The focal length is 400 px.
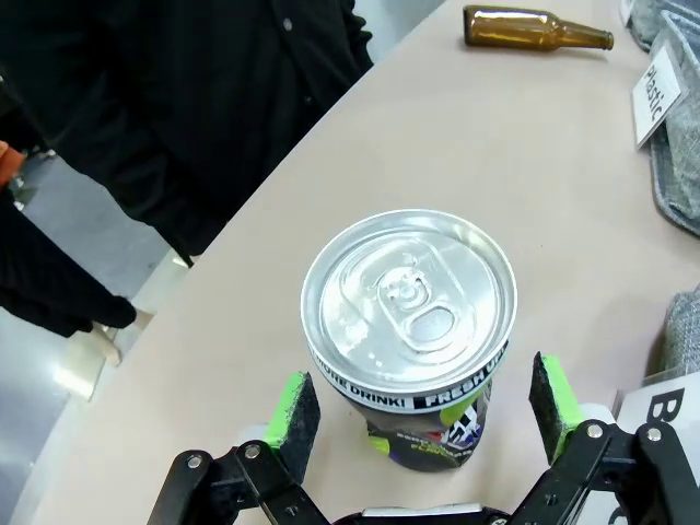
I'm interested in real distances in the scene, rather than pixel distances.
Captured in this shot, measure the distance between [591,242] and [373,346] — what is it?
225 millimetres

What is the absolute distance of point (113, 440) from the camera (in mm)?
216

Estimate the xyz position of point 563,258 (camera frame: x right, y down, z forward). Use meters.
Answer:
(0.143, -0.007, 0.240)

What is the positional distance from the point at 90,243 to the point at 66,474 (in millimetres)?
1865

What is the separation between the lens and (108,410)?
0.229 meters

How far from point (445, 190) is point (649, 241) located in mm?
163

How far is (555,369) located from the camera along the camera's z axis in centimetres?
11.6

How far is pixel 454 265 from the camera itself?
0.100 meters

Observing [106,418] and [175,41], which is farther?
[175,41]

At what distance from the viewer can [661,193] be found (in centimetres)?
24.7

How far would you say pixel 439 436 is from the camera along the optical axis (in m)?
0.138

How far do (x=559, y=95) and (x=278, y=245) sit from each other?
0.316m

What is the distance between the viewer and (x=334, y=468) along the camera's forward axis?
19.3cm

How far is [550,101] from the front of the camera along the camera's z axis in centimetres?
33.6

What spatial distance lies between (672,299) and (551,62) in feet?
1.027

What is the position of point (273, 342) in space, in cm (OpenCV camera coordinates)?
(-4.8, 4.6, 24.1)

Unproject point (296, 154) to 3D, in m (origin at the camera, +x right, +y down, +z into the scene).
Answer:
(-0.048, -0.101, 0.341)

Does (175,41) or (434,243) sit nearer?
(434,243)

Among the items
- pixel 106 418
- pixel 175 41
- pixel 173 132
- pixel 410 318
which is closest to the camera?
pixel 410 318

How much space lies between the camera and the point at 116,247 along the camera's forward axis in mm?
1620

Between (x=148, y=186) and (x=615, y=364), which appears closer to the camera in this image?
(x=615, y=364)

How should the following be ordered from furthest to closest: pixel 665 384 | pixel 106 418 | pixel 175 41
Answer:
pixel 175 41 > pixel 106 418 > pixel 665 384

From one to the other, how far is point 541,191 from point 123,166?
0.424m
